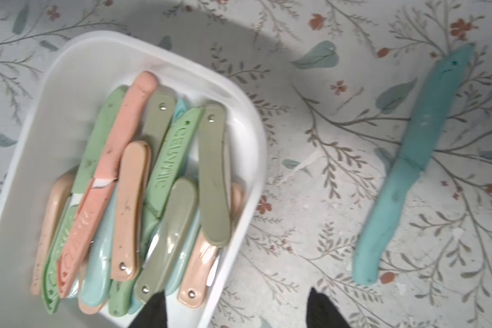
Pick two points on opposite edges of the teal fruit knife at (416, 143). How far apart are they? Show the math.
True size ≈ 16.8 cm
Edge pixels: (358, 283), (457, 49)
Apparent size = sqrt((457 - 358)^2 + (283 - 49)^2) = 254 px
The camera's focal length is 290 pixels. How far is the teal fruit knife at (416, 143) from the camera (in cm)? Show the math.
Distance from the camera = focal length * true size / apparent size = 290 * 16.8 / 254 = 19.2 cm
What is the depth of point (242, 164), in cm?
22.6
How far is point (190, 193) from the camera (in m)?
0.217
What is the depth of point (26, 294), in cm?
23.4
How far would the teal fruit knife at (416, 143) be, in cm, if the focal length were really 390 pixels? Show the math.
Distance from the camera = focal length * true size / apparent size = 390 * 16.8 / 254 = 25.8 cm
